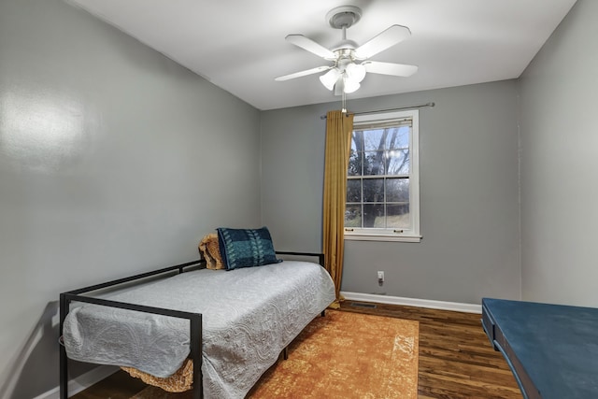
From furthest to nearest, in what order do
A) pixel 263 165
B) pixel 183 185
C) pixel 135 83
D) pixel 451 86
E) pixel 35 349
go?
1. pixel 263 165
2. pixel 451 86
3. pixel 183 185
4. pixel 135 83
5. pixel 35 349

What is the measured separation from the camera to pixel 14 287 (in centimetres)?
161

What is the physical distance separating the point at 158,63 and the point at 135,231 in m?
1.40

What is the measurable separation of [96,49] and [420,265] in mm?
3524

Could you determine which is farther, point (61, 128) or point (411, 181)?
point (411, 181)

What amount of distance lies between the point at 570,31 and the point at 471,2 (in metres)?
0.70

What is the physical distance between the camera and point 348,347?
244 centimetres

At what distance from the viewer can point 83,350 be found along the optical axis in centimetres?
164

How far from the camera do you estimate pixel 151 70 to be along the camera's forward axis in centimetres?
247

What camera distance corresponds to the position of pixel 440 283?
11.0 ft

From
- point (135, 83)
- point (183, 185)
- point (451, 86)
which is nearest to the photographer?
point (135, 83)

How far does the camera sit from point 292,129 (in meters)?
3.99

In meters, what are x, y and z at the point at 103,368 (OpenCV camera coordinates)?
(-1.31, 1.13, 2.03)

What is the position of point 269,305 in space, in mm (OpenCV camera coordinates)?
(-193, 692, 1984)

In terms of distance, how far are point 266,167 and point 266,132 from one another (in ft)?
1.60

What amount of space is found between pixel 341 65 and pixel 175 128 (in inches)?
60.3

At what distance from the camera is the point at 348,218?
378 cm

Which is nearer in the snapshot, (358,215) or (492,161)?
(492,161)

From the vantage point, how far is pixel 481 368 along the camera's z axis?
2.12 meters

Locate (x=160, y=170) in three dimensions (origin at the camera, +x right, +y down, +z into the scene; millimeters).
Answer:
(-1157, -241, 2523)

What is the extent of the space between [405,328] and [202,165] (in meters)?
2.48

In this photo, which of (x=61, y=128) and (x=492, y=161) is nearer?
(x=61, y=128)

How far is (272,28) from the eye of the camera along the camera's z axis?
2211 mm
